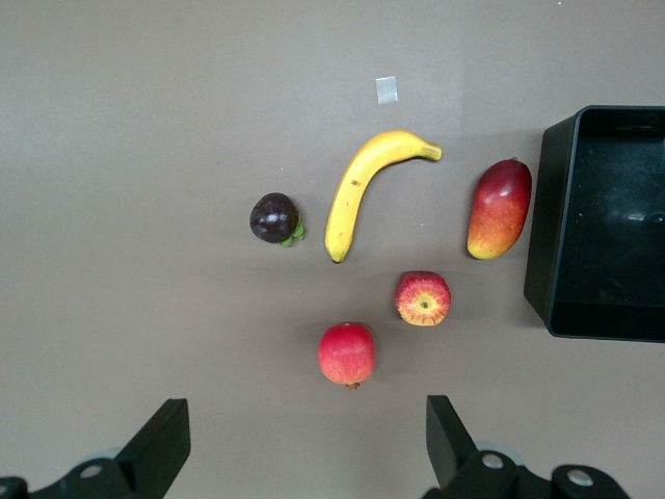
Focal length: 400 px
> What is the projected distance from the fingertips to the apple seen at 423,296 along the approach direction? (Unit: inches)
12.1 in
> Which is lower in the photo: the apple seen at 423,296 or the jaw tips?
the jaw tips
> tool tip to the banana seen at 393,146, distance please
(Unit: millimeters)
368 mm
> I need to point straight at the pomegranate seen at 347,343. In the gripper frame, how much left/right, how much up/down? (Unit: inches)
1.0 in to the right, then 3.1 in down
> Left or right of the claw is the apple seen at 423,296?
right
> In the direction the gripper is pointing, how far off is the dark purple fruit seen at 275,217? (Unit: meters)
0.325 m
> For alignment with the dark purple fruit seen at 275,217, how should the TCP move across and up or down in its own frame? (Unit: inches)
2.4 in to the left, then 3.0 in up
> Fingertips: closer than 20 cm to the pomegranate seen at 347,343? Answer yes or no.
no
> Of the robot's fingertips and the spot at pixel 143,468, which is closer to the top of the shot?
the robot's fingertips
